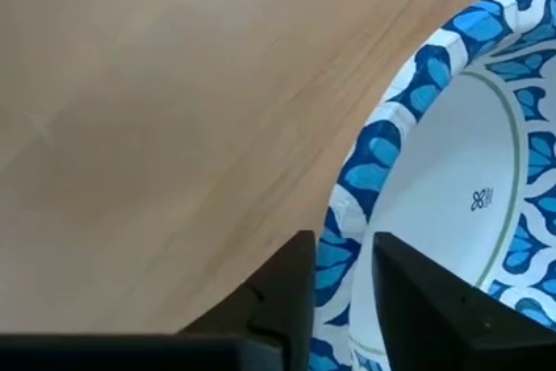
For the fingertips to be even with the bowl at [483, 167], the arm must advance 7.7 centimetres.
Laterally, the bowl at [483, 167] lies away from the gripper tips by 6.3 centimetres to the right.
